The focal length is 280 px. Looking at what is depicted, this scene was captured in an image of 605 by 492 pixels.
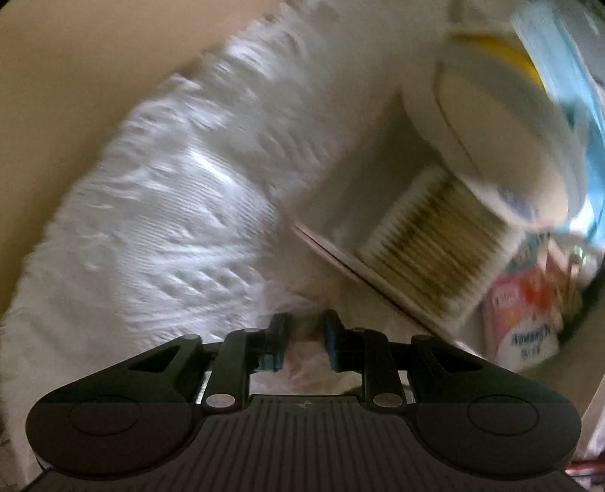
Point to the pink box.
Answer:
(340, 260)

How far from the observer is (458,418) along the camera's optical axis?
50 millimetres

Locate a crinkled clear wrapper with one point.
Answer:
(303, 359)

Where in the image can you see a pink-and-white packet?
[522,314]

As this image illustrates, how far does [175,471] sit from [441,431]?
5.5cm

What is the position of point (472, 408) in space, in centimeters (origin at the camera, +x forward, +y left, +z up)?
(5.2, -4.2, -4.0)

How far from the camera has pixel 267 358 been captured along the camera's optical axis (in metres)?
0.09

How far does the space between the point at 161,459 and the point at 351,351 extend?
73mm

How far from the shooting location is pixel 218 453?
1.69 inches

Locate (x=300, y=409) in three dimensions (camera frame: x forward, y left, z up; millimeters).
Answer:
(58, 0, -38)

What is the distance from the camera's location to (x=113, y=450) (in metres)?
0.04

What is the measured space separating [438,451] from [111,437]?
0.226ft

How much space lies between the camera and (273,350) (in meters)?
0.10

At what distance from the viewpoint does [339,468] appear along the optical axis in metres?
0.04

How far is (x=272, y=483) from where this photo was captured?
37mm

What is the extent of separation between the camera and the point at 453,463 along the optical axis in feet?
0.12

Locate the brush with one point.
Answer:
(428, 242)
